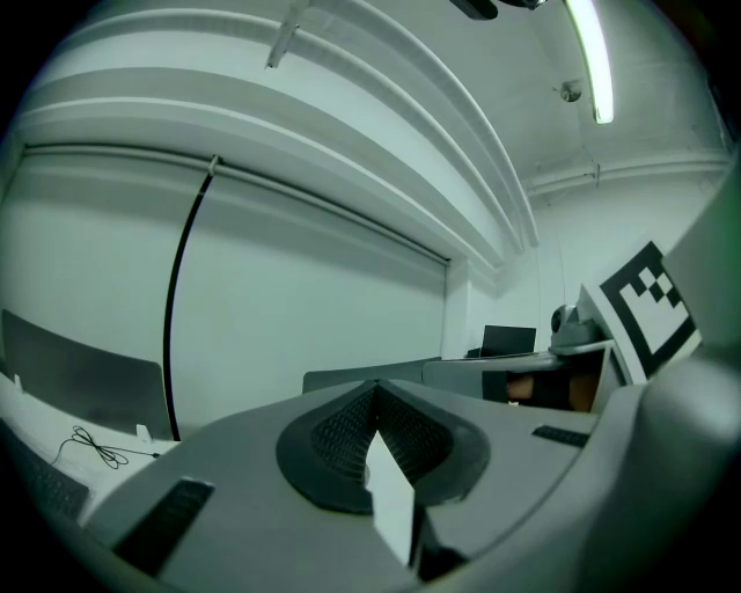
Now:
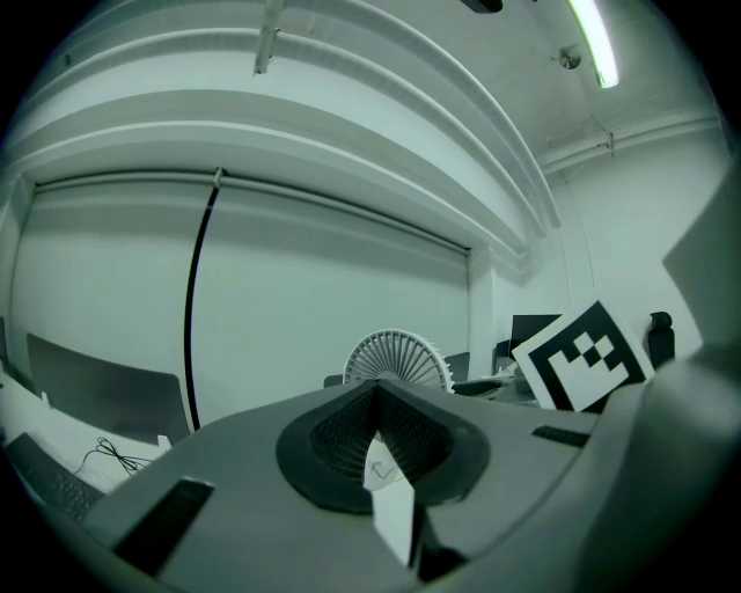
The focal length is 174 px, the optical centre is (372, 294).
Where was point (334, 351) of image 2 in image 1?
[313, 348]
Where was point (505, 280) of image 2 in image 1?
[480, 292]
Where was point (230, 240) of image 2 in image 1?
[220, 230]
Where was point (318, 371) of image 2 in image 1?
[297, 367]
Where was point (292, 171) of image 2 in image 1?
[288, 169]
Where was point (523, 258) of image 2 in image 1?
[499, 273]
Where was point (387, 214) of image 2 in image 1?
[374, 220]
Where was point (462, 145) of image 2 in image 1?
[453, 164]
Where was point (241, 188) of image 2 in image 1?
[235, 178]
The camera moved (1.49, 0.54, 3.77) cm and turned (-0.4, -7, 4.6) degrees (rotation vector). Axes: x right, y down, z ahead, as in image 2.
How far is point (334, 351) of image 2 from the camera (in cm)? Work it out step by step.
Same point in image 1: (313, 348)
Lens distortion: small
With the camera's turn undone = (313, 348) rotated by (0.4, 7, -4.6) degrees = (340, 349)
Shift in x = 340 - 334 = 6 px, too small to triangulate
Depth by eye: about 76.5 cm
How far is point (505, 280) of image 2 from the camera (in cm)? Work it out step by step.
Same point in image 1: (480, 292)
Lens distortion: too large to triangulate
Depth by eye: about 138.3 cm
